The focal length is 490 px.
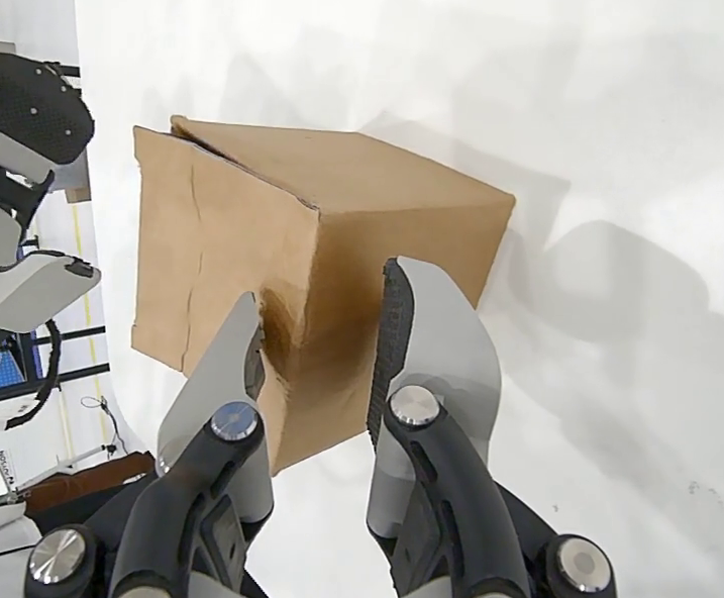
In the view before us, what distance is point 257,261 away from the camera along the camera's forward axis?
118mm

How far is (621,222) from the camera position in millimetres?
133

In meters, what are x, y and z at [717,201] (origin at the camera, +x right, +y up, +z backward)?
(0.085, 0.023, -0.116)

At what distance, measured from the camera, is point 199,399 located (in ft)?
0.31

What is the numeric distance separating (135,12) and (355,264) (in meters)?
0.35

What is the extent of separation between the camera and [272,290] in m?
0.12

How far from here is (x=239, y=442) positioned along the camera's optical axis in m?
0.09

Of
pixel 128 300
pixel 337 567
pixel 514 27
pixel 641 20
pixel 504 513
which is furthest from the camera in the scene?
pixel 128 300

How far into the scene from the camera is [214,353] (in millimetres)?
104

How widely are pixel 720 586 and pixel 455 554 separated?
11.3 centimetres

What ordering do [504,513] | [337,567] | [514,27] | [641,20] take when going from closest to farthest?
[504,513], [641,20], [514,27], [337,567]

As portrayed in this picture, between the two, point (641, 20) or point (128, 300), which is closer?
point (641, 20)

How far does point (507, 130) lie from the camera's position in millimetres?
153

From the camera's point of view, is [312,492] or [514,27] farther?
[312,492]

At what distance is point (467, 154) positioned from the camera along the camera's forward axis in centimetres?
16.5

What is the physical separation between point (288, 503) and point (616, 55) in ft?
0.92

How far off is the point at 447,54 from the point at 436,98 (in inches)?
0.58

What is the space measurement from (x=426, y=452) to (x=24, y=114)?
9.39 inches

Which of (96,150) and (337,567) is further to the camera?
(96,150)

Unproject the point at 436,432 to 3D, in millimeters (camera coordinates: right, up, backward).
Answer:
(11, -22, -80)

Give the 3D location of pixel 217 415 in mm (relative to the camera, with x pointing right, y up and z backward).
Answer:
(-28, -22, -91)

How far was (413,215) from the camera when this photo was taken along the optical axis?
0.12 m

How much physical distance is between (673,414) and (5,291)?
20.8cm
